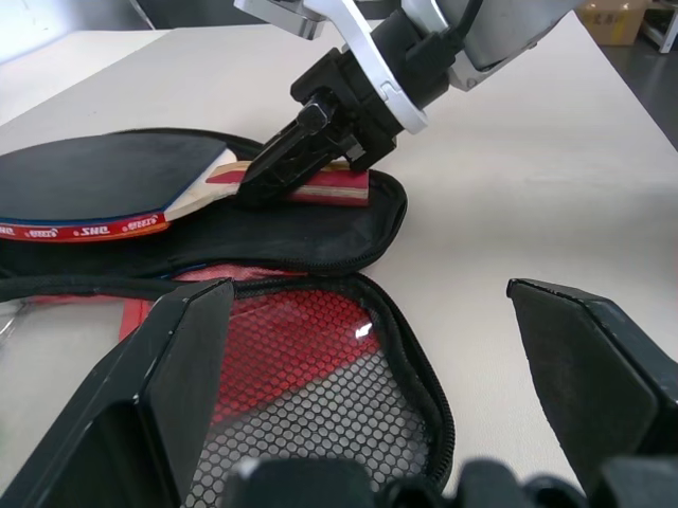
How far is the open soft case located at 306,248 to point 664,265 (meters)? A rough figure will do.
approx. 0.17 m
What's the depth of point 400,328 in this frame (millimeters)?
approx. 177 mm
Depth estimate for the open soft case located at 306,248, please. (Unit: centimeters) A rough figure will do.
approx. 21 cm
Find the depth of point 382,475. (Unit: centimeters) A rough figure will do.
approx. 14 cm
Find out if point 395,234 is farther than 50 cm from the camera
no
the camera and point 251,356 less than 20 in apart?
yes
